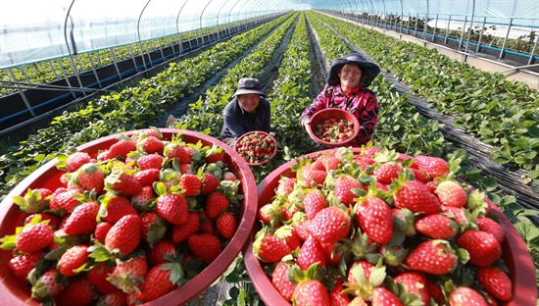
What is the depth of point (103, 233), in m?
0.317
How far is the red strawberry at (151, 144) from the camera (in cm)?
47.4
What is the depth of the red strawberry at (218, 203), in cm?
39.4
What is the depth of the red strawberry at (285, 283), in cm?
30.4
